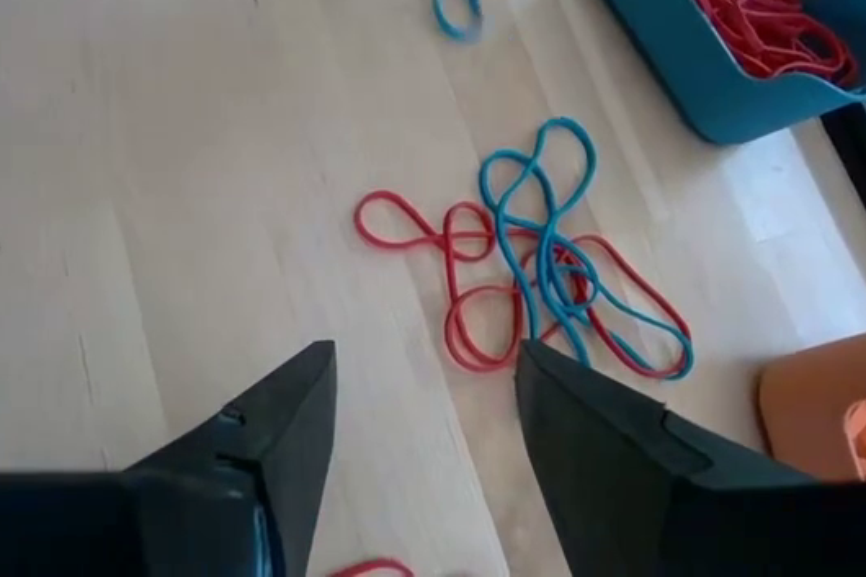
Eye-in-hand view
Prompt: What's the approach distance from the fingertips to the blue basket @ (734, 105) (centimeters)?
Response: 16.4

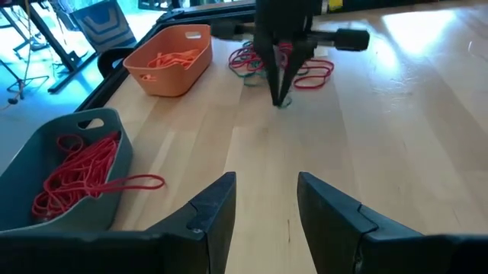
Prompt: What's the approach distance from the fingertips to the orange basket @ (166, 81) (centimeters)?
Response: 28.7

